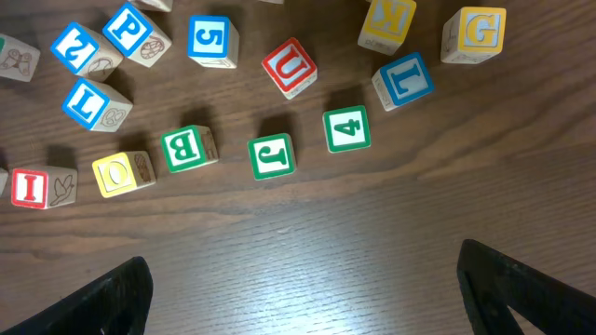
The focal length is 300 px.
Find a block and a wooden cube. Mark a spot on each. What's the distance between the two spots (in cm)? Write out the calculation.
Block: pixel (475, 28), depth: about 20.6 cm
Wooden cube: pixel (123, 170), depth: about 23.0 cm
Offset in the image plane: about 27.4 cm
Depth offset = 23.0 - 20.6 = 2.4 cm
Distance = sqrt(offset in the image plane^2 + depth offset^2) = sqrt(27.4^2 + 2.4^2) = 27.5 cm
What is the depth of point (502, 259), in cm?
7.7
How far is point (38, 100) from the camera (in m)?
0.263
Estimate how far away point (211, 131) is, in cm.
25.4
